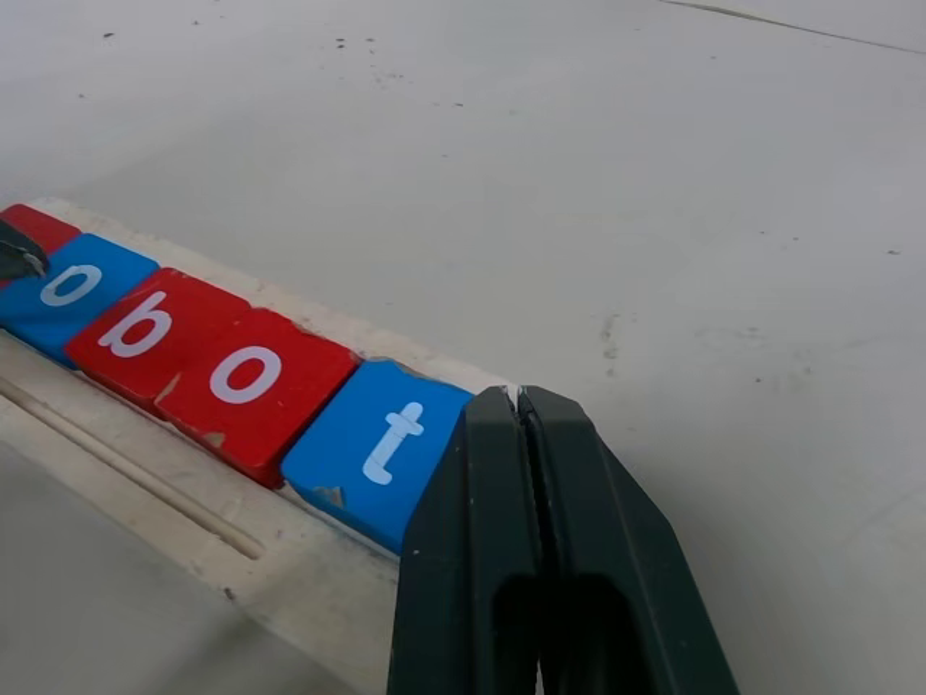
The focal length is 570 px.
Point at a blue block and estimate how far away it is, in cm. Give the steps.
Position in the image: (365, 462)
Edge pixels: (336, 517), (403, 371)
Span in pixels = sqrt((403 - 336)^2 + (517 - 371)^2) = 161 px
Real span ≈ 3.0 cm
Depth = focal length * real span / span in pixels = 570 * 3.0 / 161 = 10.6 cm
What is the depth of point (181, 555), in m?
0.10
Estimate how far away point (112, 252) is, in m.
0.14
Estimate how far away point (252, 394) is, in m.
0.11
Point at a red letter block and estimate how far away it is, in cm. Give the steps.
Position in the image: (258, 382)
Edge pixels: (213, 451), (293, 325)
Span in pixels = sqrt((293 - 213)^2 + (451 - 325)^2) = 149 px
Real span ≈ 3.0 cm
Depth = focal length * real span / span in pixels = 570 * 3.0 / 149 = 11.5 cm
